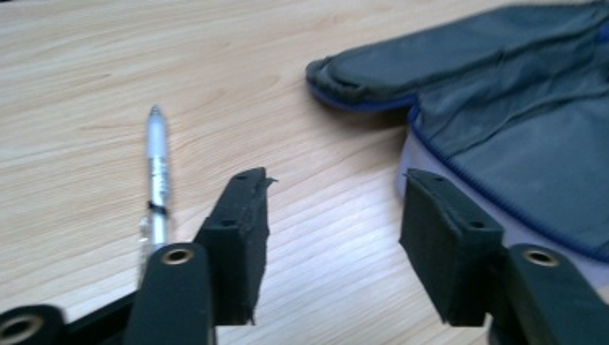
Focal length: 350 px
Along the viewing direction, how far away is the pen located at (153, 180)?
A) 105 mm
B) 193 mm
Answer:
B) 193 mm
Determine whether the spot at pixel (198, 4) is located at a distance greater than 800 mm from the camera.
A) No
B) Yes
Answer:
A) No
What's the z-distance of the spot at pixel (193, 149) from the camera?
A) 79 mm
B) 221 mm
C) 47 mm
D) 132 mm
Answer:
B) 221 mm
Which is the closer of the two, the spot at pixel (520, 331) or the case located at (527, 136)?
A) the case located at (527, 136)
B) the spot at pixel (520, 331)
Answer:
B) the spot at pixel (520, 331)
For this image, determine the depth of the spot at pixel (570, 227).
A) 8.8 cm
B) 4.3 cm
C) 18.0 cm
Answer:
C) 18.0 cm
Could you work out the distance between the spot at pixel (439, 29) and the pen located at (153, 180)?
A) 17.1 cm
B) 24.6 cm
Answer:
B) 24.6 cm
